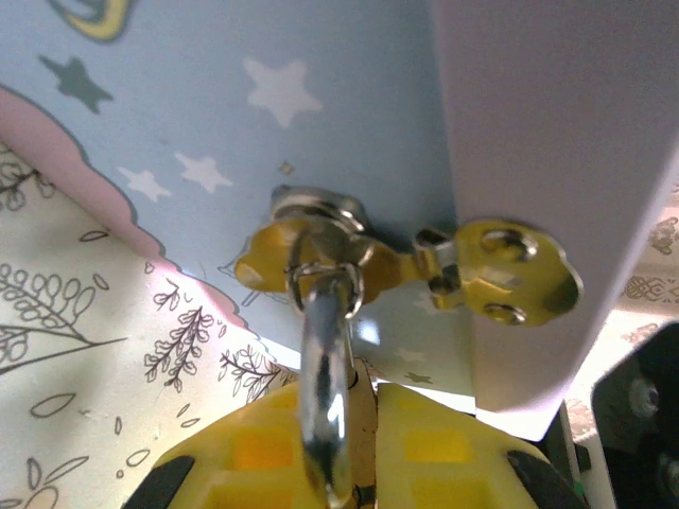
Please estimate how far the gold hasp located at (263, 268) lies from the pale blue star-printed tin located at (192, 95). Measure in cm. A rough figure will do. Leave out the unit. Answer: 3
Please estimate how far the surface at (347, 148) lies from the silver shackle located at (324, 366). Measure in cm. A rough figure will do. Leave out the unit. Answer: 3
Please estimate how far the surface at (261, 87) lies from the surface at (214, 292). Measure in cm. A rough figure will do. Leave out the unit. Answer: 6
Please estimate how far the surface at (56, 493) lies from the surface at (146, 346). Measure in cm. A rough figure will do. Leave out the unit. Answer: 3
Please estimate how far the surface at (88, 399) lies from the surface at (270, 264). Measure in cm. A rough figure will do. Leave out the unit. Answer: 4
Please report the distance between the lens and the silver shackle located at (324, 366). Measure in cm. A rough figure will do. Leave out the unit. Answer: 6
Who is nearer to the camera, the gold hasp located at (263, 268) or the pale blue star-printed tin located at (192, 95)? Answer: pale blue star-printed tin
